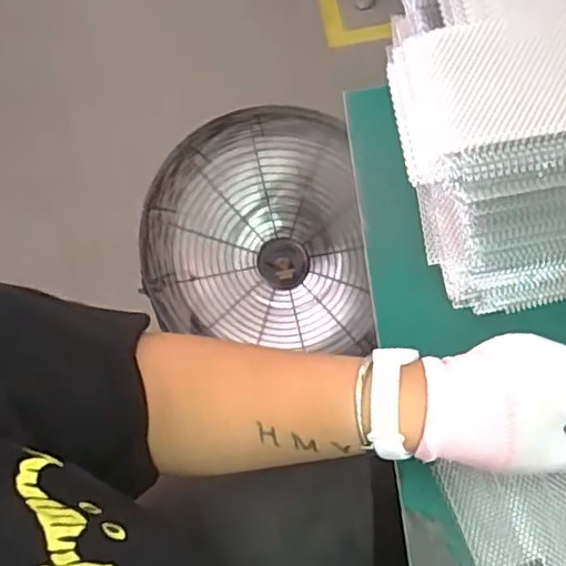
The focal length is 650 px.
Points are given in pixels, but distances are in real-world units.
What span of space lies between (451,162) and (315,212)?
68.3cm

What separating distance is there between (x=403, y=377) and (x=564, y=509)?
14.8 cm

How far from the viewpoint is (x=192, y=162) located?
3.616 ft

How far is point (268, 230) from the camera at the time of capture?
1.060m

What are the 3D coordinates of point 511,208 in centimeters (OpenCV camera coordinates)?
(14.1, -4.5, 38.8)

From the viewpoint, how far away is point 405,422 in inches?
14.20

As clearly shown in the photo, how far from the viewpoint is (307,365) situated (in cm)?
40.1

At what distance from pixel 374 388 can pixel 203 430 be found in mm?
106

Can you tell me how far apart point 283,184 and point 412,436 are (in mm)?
737

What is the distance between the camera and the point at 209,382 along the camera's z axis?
0.408 m

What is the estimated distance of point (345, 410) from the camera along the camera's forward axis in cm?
37.8

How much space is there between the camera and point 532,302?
1.536 feet

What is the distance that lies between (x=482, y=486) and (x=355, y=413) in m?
0.112

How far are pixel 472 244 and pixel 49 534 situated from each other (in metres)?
0.292

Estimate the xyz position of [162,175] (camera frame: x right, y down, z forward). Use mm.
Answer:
(-175, -160, 1126)

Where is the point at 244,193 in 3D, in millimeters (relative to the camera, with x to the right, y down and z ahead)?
(-47, -130, 1070)

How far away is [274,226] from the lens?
105.8 centimetres

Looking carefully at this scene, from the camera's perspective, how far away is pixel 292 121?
42.33 inches
